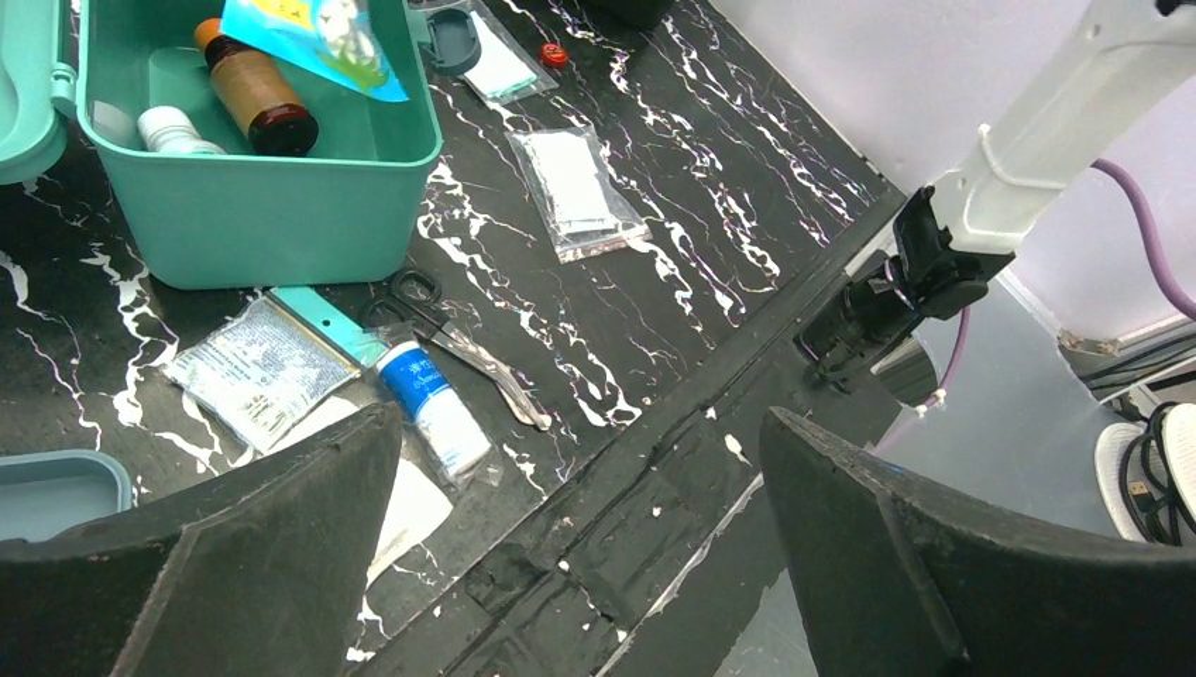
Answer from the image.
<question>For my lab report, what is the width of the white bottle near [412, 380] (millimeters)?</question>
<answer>29 mm</answer>
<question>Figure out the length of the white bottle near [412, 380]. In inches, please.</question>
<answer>3.3 in</answer>
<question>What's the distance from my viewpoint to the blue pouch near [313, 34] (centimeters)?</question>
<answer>28.4 cm</answer>
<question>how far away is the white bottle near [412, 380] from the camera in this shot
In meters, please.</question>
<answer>0.364 m</answer>
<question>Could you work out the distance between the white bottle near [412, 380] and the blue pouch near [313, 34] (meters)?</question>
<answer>0.187 m</answer>
